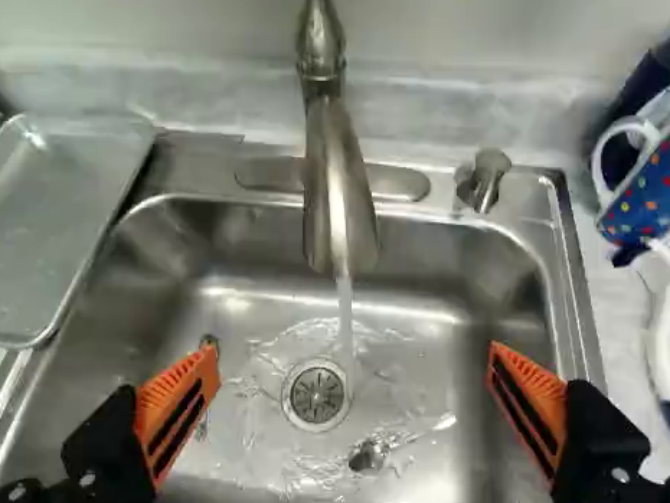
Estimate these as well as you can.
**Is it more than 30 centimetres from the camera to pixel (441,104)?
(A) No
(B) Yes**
(B) Yes

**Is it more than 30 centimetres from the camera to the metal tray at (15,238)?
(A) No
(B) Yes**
(B) Yes

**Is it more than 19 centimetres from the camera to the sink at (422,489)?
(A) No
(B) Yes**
(B) Yes

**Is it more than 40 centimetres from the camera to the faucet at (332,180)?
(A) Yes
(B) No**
(B) No

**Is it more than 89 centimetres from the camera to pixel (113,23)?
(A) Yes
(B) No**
(B) No

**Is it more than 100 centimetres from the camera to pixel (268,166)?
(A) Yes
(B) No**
(B) No

